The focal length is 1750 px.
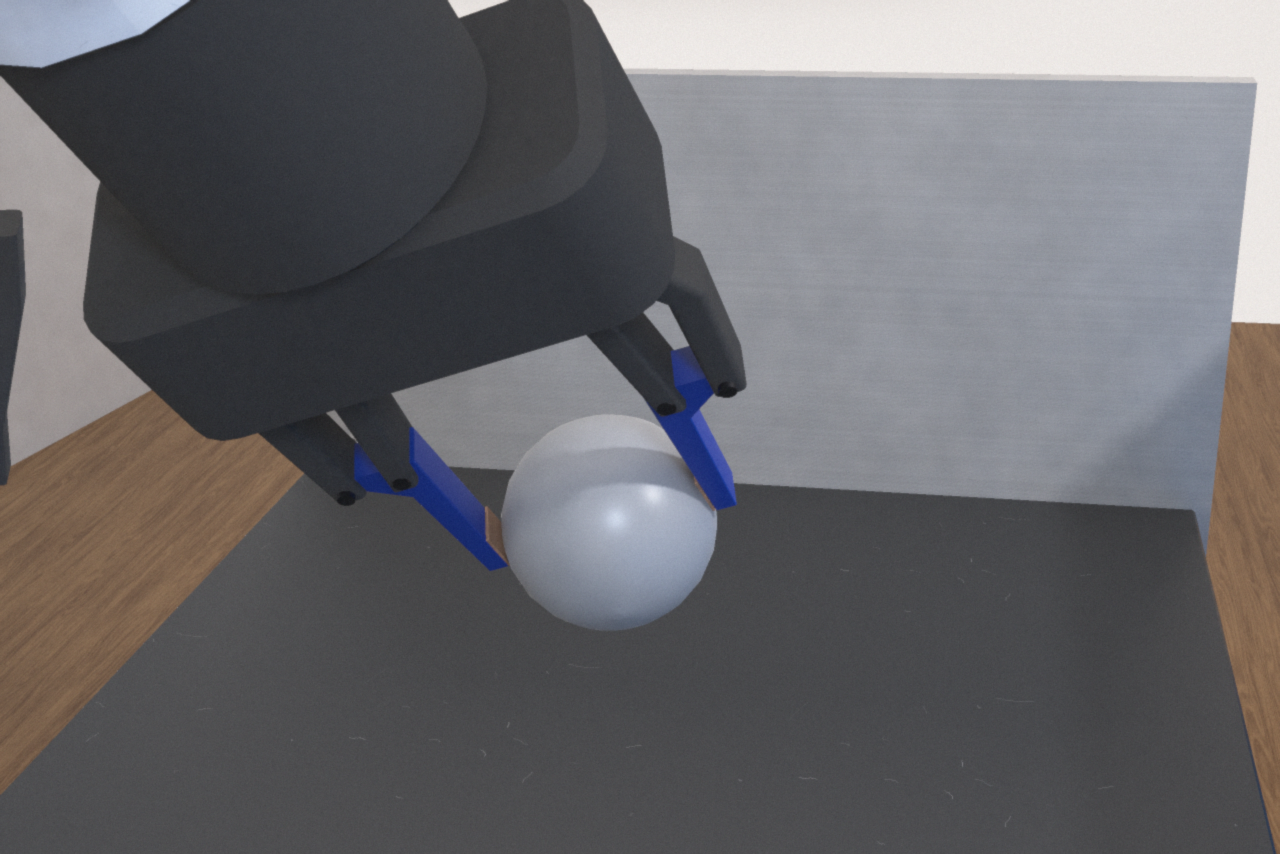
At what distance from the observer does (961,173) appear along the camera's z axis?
1.13 m

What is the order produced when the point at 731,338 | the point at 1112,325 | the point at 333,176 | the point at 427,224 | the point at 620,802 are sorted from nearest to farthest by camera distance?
the point at 333,176
the point at 427,224
the point at 731,338
the point at 620,802
the point at 1112,325

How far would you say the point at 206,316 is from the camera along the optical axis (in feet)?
1.10

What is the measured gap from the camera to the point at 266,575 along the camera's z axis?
1.12m

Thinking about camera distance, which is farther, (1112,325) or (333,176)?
(1112,325)

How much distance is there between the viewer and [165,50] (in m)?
0.27

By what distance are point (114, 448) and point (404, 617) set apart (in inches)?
106.76

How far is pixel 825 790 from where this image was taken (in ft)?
2.89

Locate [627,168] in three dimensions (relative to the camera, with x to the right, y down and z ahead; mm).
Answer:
(-2, -49, 330)

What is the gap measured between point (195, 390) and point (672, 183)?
0.84 m

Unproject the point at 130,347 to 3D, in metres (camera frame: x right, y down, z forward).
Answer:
(-0.099, -0.015, 0.340)

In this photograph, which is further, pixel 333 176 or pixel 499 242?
pixel 499 242

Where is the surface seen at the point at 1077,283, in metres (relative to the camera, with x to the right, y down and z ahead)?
(0.286, -0.094, 1.145)

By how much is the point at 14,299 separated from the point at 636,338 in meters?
0.41

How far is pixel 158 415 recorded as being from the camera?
3.78 meters

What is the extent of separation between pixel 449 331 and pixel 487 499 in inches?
34.95

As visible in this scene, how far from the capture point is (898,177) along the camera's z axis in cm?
114.2

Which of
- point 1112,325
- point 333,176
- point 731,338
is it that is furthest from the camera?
point 1112,325

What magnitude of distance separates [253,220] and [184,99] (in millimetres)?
30

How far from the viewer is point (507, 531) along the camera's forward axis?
1.477 ft

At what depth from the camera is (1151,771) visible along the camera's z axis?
0.89 m

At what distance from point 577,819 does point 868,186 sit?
19.20 inches
